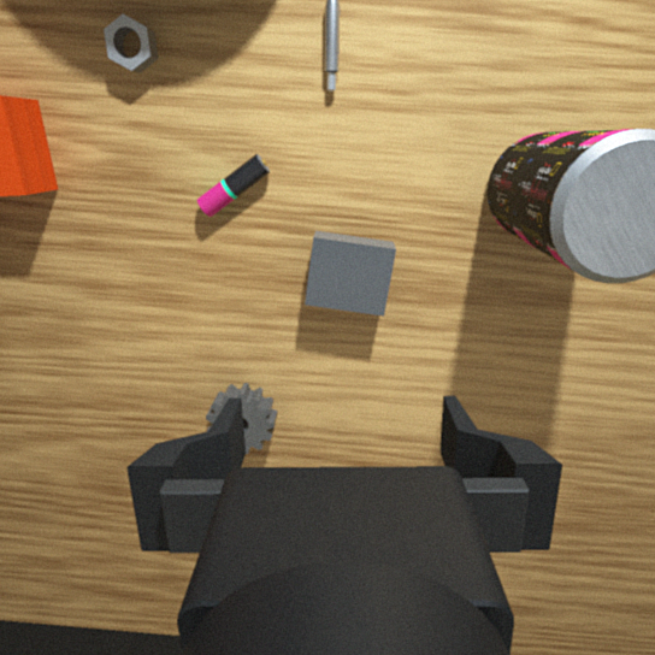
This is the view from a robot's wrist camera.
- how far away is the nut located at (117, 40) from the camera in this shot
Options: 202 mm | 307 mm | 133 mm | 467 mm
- 307 mm
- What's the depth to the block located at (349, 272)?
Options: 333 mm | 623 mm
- 333 mm
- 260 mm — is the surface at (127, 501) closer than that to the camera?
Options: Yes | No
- No
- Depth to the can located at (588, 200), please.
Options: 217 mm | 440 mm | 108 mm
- 217 mm
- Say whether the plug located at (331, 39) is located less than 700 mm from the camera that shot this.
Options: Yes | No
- Yes
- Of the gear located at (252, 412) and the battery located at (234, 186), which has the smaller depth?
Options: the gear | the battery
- the battery
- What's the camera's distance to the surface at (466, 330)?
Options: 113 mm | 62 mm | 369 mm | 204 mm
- 369 mm
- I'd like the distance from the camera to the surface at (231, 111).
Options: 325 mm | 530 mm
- 325 mm
